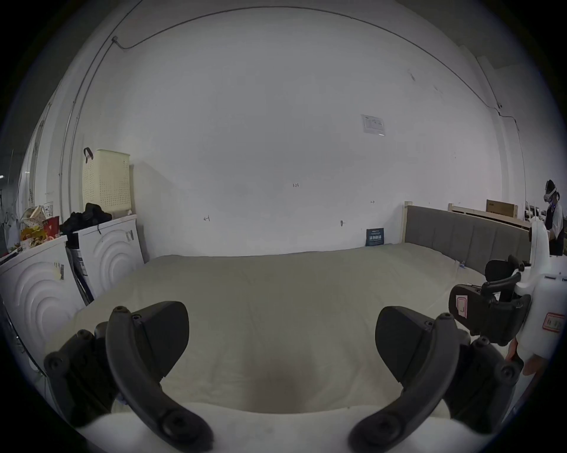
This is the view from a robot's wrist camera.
1. What's the range from the camera to point (383, 134)? [cm] Tell me briefly.
Depth: 107.5 cm.
2. What's the length of the vector from point (151, 129) to point (243, 164)? [cm] Tell me briefly.
I'd say 89.8 cm.
3. how far is it point (337, 179) to point (227, 230)
[cm] Tell me briefly.
~85.7 cm
4. What distance is there between point (281, 103) and point (375, 253)? [cm] Tell me briefly.
Around 123.7 cm, point to point.
5. does point (227, 230) sit further than 300 cm away from the lens
Reply YES or NO.
NO
6. please estimate depth for point (375, 253)
[cm] Tell me briefly.
Its depth is about 100.1 cm.
